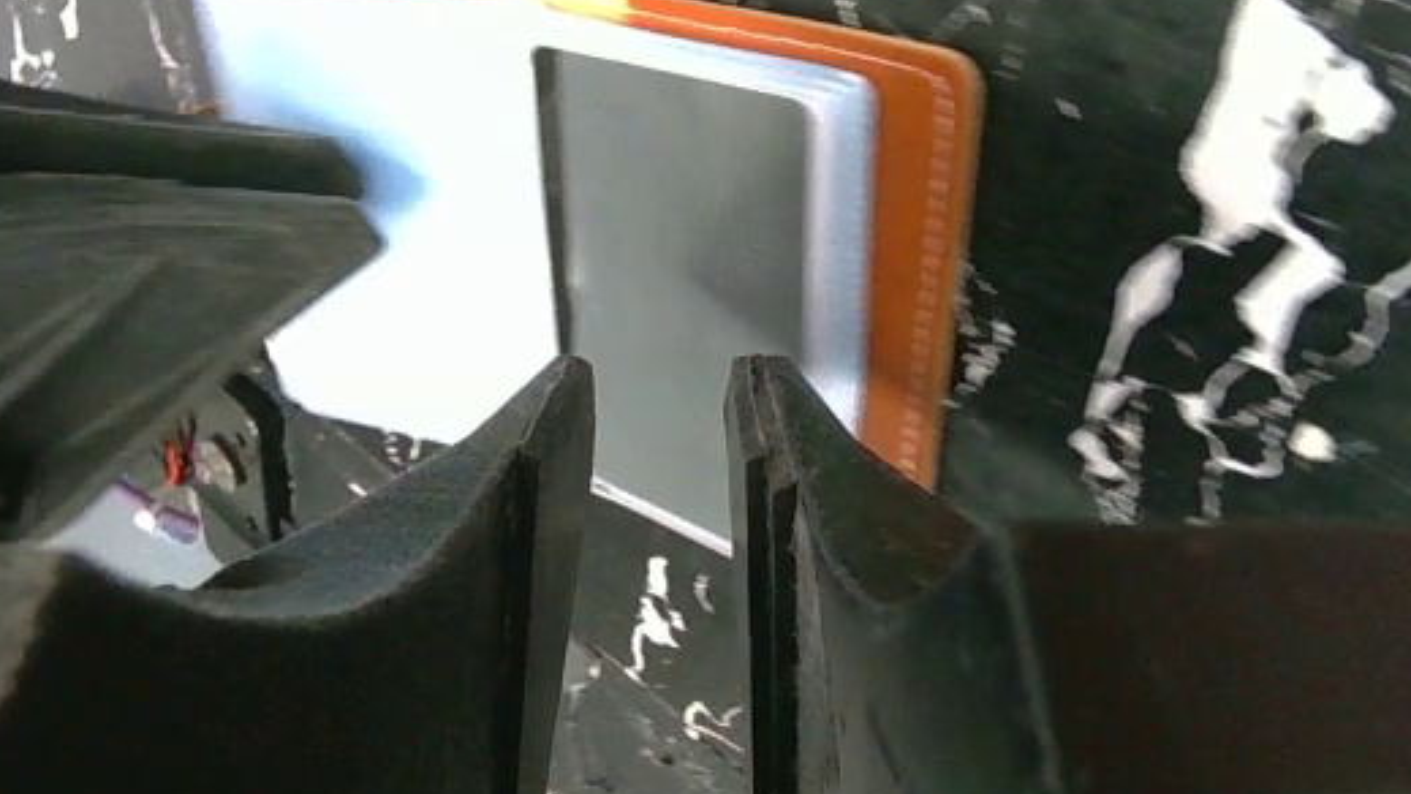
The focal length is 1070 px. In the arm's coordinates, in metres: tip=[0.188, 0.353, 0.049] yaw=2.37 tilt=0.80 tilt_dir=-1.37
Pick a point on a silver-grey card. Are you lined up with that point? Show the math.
Silver-grey card: pixel (675, 218)
Spot straight below the gripper: (767, 307)
Gap right in the picture ≈ -0.018 m
Gap up in the picture ≈ 0.010 m
Picture right, in the arm's axes = (cos(yaw), sin(yaw)) = (cos(2.37), sin(2.37)) = (-0.717, 0.697)
Picture up, in the arm's axes = (-sin(yaw), cos(yaw)) = (-0.697, -0.717)
Move = gap right × picture right + gap up × picture up = -0.018 × (-0.717, 0.697) + 0.010 × (-0.697, -0.717) = (0.006, -0.020) m
New position = tip + move = (0.188, 0.353) + (0.006, -0.020) = (0.194, 0.333) m
Length of the move = √(0.006² + (-0.020)²) = 0.021 m
Lined up (within 0.02 m)? 0.021 ≥ 0.02, so no
